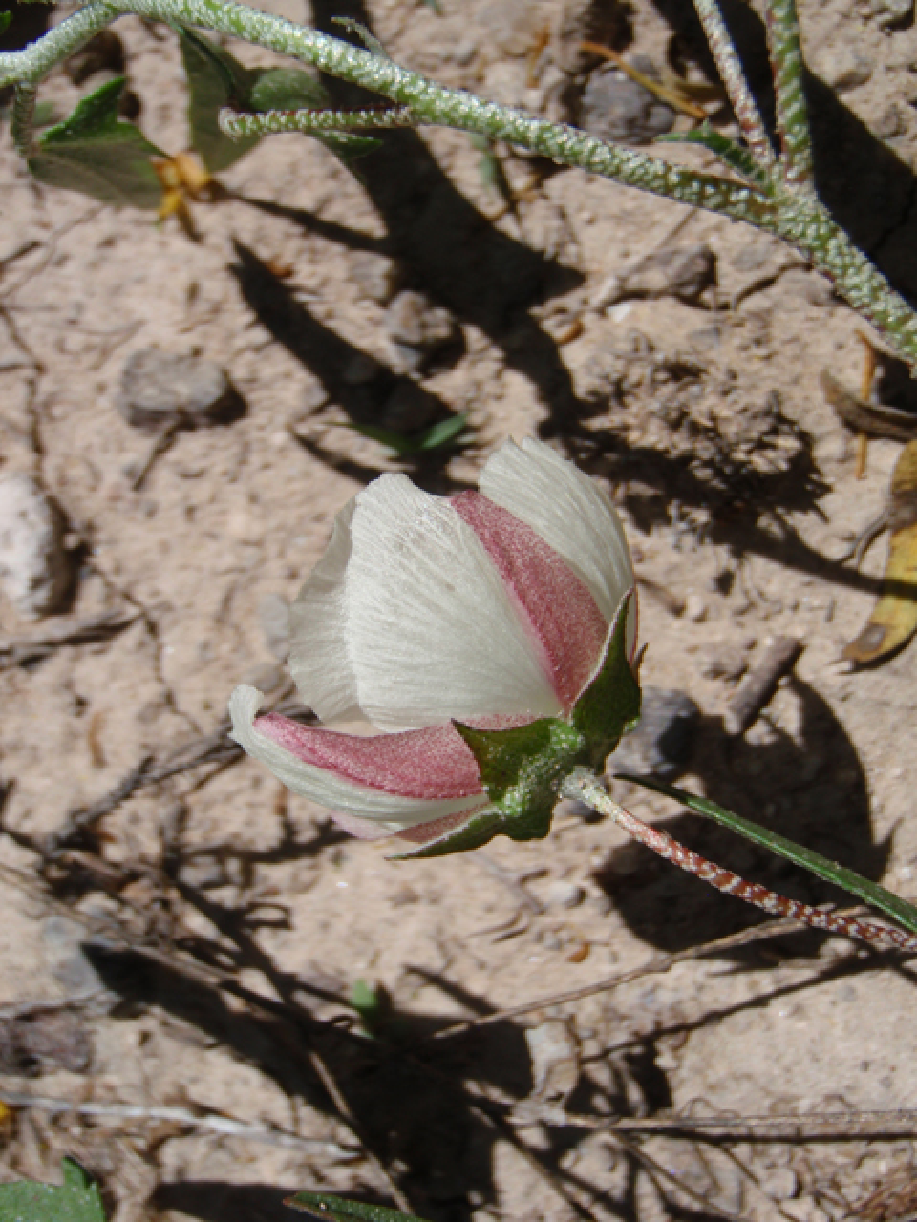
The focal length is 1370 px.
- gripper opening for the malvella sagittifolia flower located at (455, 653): 0.027 m
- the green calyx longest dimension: 0.023 m
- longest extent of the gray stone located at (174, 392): 0.011 m
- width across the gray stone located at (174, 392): 0.006 m
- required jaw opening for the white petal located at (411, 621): 0.015 m
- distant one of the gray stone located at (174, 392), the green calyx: The gray stone
